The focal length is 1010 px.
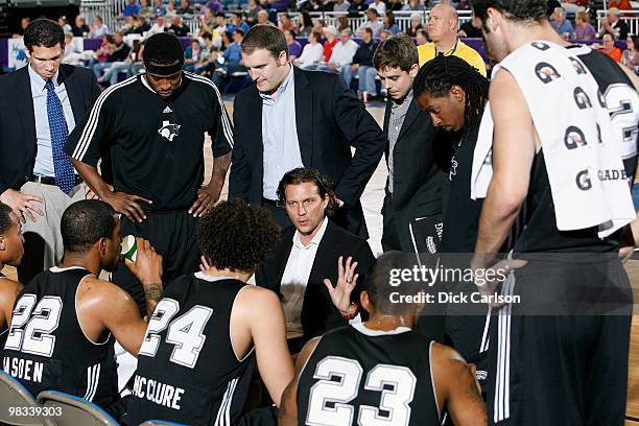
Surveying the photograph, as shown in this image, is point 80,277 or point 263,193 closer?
point 80,277

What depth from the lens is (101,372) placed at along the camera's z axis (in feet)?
13.4

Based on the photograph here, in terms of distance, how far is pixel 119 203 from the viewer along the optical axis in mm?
5535

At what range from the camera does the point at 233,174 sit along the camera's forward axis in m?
5.71

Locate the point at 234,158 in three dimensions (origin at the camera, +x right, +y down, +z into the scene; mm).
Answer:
(-481, -310, 5715)

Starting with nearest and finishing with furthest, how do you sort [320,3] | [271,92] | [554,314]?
[554,314] → [271,92] → [320,3]

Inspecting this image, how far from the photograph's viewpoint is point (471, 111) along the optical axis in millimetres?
4391

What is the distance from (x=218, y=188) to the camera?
5.76 metres

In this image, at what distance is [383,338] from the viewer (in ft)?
10.4

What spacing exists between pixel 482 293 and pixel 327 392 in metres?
0.58

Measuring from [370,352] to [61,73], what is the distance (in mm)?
3520

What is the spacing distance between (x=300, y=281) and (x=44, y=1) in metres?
25.9

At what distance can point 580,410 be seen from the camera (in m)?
3.14

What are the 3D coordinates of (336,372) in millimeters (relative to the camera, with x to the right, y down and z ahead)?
(54, 498, 3162)

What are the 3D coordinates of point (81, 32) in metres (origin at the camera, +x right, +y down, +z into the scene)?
(-6.38, -4.84, 27.19)

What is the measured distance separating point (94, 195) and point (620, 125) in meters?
3.31

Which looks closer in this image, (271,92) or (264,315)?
(264,315)

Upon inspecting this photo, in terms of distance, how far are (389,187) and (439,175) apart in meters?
0.57

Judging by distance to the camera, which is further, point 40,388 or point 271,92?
point 271,92

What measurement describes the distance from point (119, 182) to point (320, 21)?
1801cm

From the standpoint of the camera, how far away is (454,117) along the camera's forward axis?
4391 millimetres

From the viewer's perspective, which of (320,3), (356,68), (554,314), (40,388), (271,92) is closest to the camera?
(554,314)

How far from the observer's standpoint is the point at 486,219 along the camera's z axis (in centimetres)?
302
